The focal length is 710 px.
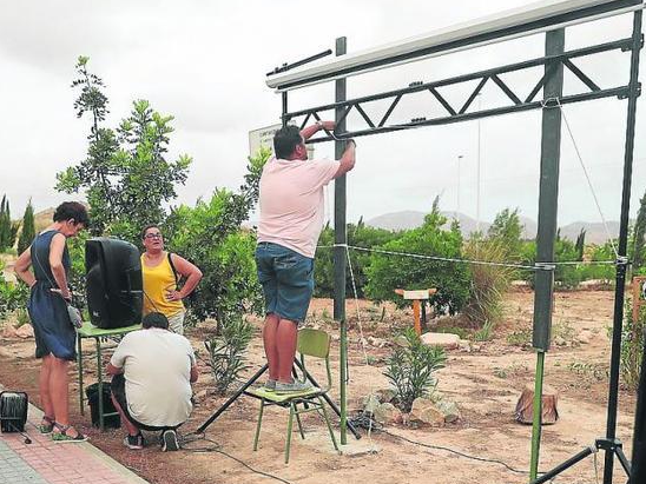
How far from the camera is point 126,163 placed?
828cm

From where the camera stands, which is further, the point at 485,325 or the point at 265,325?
the point at 485,325

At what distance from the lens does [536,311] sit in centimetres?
393

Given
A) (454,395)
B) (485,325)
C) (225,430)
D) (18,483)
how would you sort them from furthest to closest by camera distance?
(485,325) > (454,395) > (225,430) > (18,483)

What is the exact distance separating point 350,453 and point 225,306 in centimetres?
388

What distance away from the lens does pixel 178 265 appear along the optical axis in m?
6.50

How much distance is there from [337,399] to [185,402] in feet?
7.39

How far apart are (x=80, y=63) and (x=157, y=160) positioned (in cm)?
142

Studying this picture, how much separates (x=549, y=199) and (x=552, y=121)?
43 cm

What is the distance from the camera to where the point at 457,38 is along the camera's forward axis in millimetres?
4275

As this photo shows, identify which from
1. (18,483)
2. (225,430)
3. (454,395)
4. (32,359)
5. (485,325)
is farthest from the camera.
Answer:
(485,325)

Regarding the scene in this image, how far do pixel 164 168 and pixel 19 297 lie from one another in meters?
2.29

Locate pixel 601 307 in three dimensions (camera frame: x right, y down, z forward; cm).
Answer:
(675, 160, 1689)

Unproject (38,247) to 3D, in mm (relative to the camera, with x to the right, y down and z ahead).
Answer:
(-2201, 48, 5558)

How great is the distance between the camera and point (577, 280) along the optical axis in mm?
22803

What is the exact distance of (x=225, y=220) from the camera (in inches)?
336

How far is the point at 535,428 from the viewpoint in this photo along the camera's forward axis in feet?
13.0

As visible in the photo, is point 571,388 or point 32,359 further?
point 32,359

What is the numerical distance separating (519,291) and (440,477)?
14766mm

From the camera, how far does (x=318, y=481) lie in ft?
15.7

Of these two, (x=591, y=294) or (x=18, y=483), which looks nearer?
(x=18, y=483)

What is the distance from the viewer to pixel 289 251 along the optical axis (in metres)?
4.96

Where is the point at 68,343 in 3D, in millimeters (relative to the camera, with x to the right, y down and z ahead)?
(-2001, 801, 5633)
